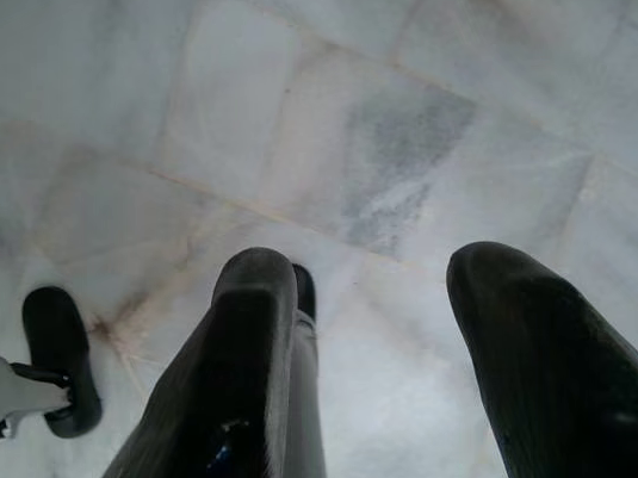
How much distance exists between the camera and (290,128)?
0.64m

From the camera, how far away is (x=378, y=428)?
0.65 metres

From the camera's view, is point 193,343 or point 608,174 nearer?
point 193,343

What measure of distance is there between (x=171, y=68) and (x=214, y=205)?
187 mm

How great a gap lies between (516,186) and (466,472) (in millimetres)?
398

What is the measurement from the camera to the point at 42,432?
0.61 m

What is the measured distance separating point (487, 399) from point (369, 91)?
2.004ft

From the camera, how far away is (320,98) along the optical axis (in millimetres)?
643

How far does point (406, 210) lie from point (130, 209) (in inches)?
14.29

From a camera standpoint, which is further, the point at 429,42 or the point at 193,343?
the point at 429,42

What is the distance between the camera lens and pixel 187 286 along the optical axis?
62.6 cm

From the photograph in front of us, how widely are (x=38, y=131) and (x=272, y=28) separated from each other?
33.3 centimetres

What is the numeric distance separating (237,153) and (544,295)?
23.14 inches

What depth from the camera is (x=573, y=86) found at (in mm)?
680

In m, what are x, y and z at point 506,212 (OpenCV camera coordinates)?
(0.254, -0.035, 0.667)

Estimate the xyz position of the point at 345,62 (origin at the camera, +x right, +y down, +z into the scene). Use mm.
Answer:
(34, -234, 646)

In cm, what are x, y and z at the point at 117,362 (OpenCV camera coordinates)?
(-26.5, 16.3, 61.8)

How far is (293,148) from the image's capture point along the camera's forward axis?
2.096ft

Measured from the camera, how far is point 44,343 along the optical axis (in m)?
0.58

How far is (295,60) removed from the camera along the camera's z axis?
0.64 meters
